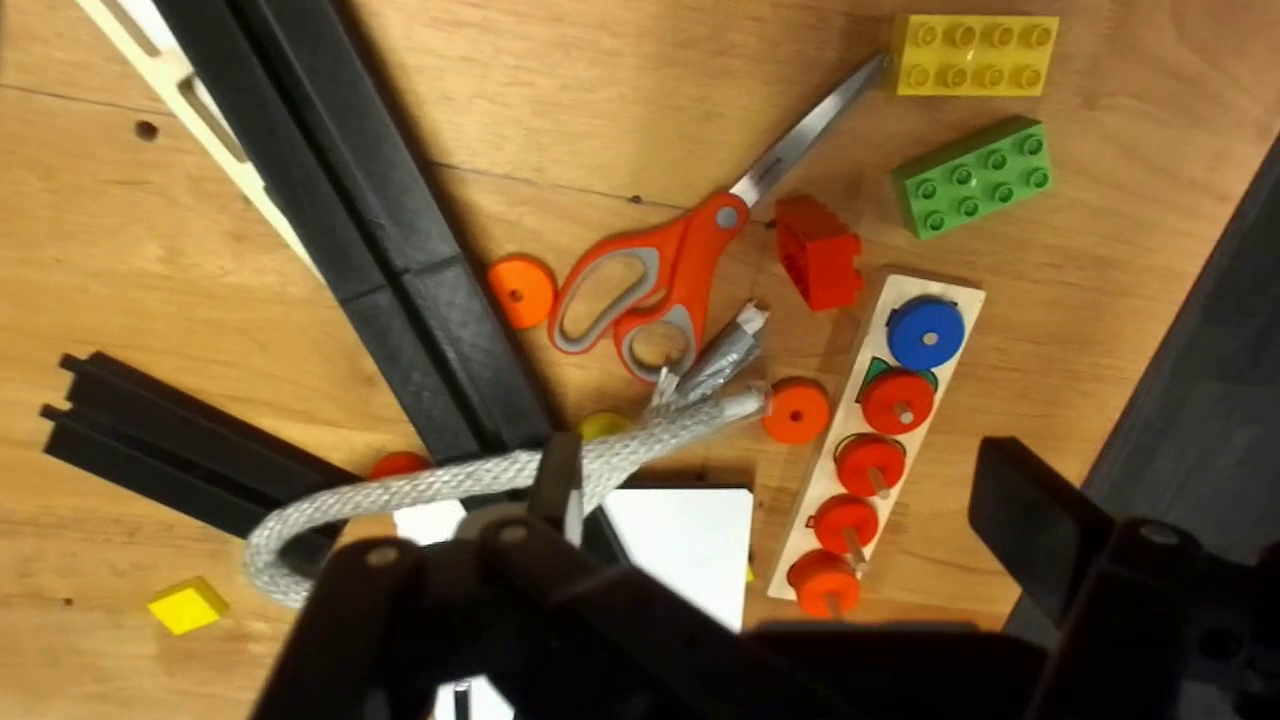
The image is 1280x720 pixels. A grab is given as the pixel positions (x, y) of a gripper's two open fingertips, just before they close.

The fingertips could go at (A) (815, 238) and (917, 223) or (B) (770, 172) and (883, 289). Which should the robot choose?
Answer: B

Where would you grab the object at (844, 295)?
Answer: [[766, 258], [866, 238]]

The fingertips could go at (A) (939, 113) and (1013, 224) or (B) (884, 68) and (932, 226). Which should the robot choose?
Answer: A

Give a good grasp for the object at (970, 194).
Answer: [[952, 120], [976, 227]]

